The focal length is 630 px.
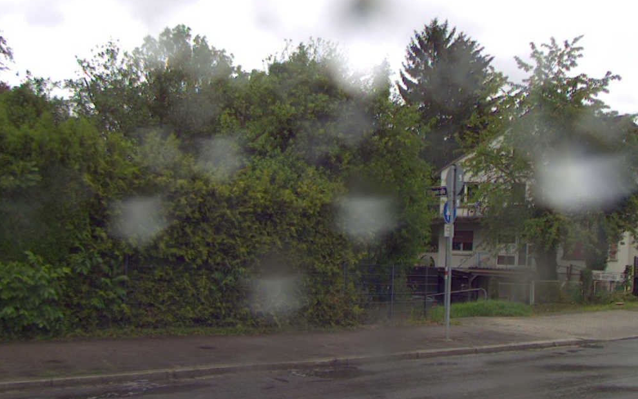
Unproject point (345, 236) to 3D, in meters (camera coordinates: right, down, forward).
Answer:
(0.53, 0.75, 13.52)

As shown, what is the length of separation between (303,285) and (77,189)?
190 inches

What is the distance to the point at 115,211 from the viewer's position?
33.3 ft

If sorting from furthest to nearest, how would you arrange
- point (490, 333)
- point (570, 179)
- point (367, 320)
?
point (570, 179) > point (367, 320) > point (490, 333)

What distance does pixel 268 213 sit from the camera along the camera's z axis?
12294 millimetres

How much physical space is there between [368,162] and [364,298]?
11.0ft

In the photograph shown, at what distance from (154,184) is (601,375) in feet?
24.2

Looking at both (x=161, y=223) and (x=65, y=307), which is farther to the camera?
(x=161, y=223)

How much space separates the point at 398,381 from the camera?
15.2 metres

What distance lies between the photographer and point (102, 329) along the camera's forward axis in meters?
10.0

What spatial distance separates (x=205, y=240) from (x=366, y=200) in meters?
5.01

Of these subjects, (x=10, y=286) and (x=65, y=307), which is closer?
(x=10, y=286)

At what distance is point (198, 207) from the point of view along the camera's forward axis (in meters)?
11.2

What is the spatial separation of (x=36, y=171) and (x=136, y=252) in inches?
82.2

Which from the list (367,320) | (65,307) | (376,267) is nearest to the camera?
(65,307)

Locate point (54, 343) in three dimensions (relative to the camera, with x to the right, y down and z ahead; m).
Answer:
(-3.95, 2.05, 9.03)

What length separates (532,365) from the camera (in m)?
9.61

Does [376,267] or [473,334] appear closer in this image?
[473,334]

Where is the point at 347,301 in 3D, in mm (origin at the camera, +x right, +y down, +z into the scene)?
(568, 2059, 13212)

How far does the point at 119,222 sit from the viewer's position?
10.4 meters

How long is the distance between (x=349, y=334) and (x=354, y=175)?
4311mm

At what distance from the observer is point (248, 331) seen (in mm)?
11330

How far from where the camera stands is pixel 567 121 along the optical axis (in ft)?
92.9
